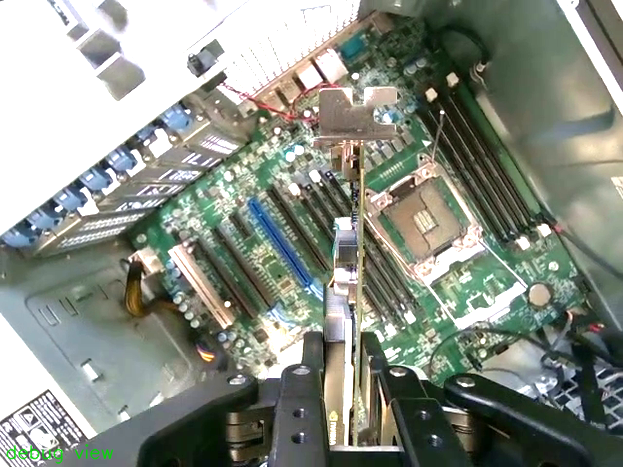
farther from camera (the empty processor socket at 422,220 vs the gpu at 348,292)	empty processor socket
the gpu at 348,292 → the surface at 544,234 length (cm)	25
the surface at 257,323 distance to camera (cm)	36
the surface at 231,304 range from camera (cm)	35
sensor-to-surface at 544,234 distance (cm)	32
